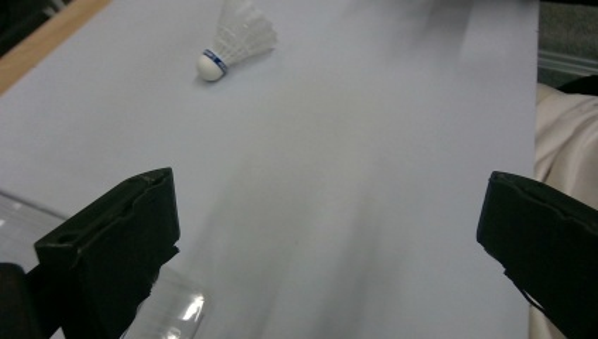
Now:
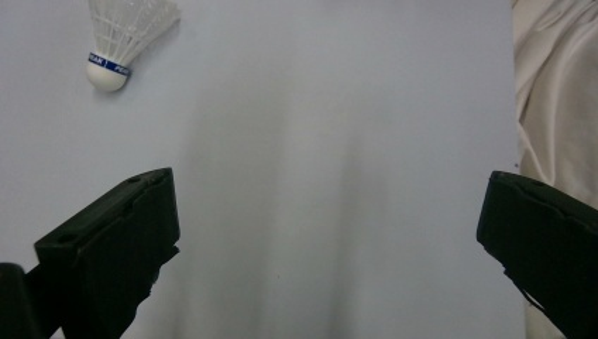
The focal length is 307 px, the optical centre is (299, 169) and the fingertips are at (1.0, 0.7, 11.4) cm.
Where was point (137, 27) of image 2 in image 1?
[245, 40]
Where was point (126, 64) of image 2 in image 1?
[227, 64]
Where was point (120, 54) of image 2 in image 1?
[226, 54]
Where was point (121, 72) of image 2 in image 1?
[221, 67]
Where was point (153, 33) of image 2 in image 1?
[254, 48]
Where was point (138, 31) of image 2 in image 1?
[245, 44]
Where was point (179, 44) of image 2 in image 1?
[268, 63]
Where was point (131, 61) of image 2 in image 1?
[231, 65]
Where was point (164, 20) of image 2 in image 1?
[265, 42]
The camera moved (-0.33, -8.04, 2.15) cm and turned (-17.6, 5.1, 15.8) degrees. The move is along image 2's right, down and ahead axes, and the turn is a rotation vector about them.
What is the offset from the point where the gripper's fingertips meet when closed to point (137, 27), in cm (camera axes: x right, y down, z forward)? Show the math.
Same point in image 1: (245, 40)
Lens distortion: small
Without the rotation = (245, 40) rotated by (17.6, -5.1, -15.8) degrees = (146, -66)
Shift in y = -66 - 27 = -93 px
Pixels from centre = -66 - 169 = -235 px
Depth = (focal length * move down - pixels from centre * move ahead) / shift = (307 * (-8.04) - (-235) * 2.15) / (-93) = (-2468.28 - (-505.25)) / (-93) = -1963.03 / (-93) = 21.1 cm
Right of the camera: about -11.2 cm
Down from the camera: about -9.9 cm
Offset = (right, down, depth) - fingertips = (-11.2, -9.9, 21.1) - (1.0, 0.7, 11.4) = (-12.2, -10.6, 9.7) cm
Would closing now pinch that exact spot? no
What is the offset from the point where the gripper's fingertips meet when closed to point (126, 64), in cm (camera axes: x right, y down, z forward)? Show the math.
Same point in image 1: (227, 64)
Lens distortion: small
Without the rotation = (227, 64) rotated by (17.6, -5.1, -15.8) degrees = (137, -28)
Shift in y = -28 - 64 = -92 px
Pixels from centre = -28 - 169 = -197 px
Depth = (focal length * move down - pixels from centre * move ahead) / shift = (307 * (-8.04) - (-197) * 2.15) / (-92) = (-2468.28 - (-423.55)) / (-92) = -2044.73 / (-92) = 22.2 cm
Right of the camera: about -12.6 cm
Down from the camera: about -7.7 cm
Offset = (right, down, depth) - fingertips = (-12.6, -7.7, 22.2) - (1.0, 0.7, 11.4) = (-13.6, -8.4, 10.8) cm
Would closing now pinch that exact spot? no
